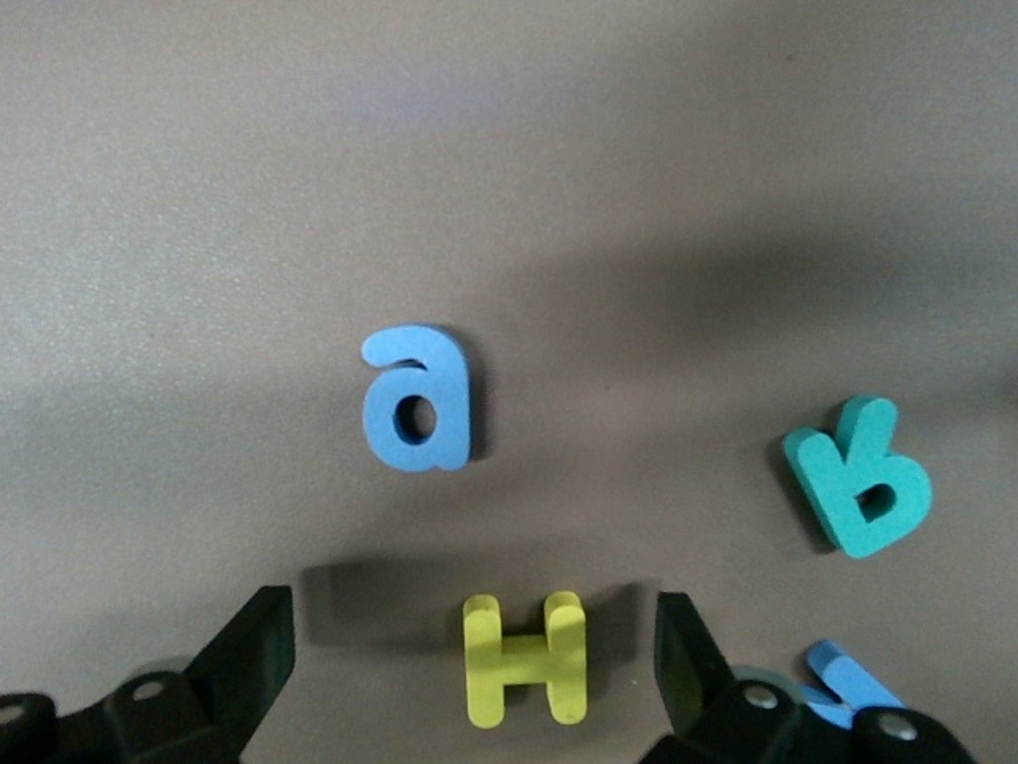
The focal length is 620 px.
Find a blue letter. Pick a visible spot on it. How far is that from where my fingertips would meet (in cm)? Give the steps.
Where the fingertips would meet: at (475, 622), depth ≈ 16.4 cm
Blue letter: at (430, 362), depth ≈ 13.6 cm
Forward = object depth - fingertip depth = 13.6 - 16.4 = -2.8 cm
Right of the fingertips ≈ -0.8 cm
Down from the fingertips ≈ -6.8 cm
Distance = sqrt(forward^2 + right^2 + down^2) = sqrt((-2.8)^2 + (-0.8)^2 + (-6.8)^2) = 7.4 cm
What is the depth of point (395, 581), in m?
0.151
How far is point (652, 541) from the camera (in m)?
0.151
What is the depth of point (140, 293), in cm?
13.8
